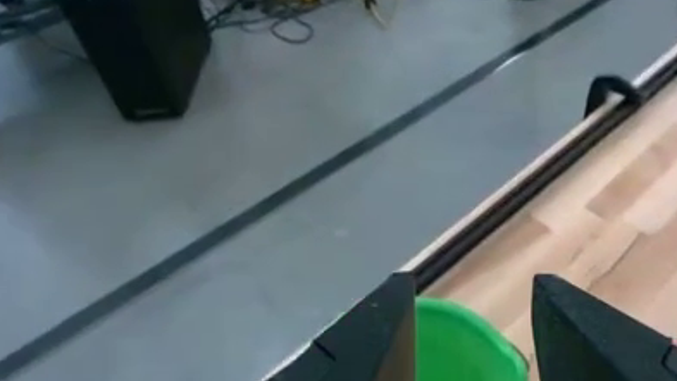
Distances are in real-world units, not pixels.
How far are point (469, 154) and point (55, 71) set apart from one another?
208.7 cm

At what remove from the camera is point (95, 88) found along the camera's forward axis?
2.771m

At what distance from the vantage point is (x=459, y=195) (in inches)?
73.14

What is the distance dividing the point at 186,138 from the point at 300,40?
0.798 meters

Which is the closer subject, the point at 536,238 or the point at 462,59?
the point at 536,238

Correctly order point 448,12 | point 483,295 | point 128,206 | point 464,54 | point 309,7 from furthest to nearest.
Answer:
point 309,7 > point 448,12 > point 464,54 > point 128,206 > point 483,295

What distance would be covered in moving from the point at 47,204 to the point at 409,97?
1429mm

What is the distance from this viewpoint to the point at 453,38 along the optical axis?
2.589 metres

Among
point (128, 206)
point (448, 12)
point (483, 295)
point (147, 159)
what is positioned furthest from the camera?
point (448, 12)

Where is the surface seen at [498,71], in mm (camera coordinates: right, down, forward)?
(693, -513, 2339)

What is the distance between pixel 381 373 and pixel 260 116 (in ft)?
7.812

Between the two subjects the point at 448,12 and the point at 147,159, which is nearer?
the point at 147,159

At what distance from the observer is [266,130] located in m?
2.329

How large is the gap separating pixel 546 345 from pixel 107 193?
2.301 m

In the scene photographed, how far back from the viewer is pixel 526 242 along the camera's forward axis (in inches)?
24.52

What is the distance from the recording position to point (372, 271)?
1.702 meters

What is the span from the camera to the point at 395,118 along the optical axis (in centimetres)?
223.3

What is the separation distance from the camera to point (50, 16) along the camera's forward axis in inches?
110.09

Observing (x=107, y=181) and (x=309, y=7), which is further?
(x=309, y=7)

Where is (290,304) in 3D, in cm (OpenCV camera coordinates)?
(-13.5, 33.6, 168.2)

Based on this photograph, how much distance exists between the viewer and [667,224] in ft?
1.960

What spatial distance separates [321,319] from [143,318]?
54.5cm

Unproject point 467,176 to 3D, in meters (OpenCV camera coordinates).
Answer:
(0.455, -0.048, 1.911)
